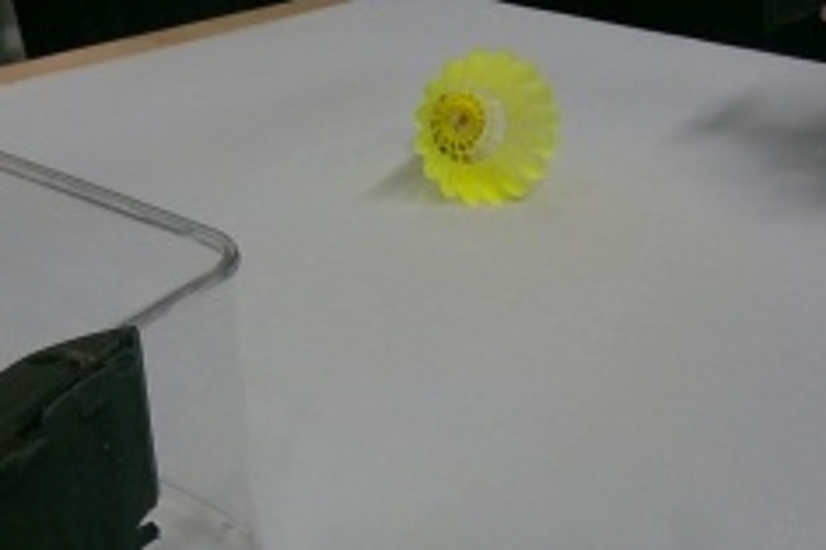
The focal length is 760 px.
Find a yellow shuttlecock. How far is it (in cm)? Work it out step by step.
Location: (488, 110)
Edges: (488, 50), (488, 201)
Span in the image = 201 - 50 = 151 px
Real span ≈ 6.3 cm
Distance from the camera = focal length * real span / span in the image = 760 * 6.3 / 151 = 31.7 cm
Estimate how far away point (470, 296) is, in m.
0.273
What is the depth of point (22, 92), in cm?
40.9
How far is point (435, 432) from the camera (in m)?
0.212
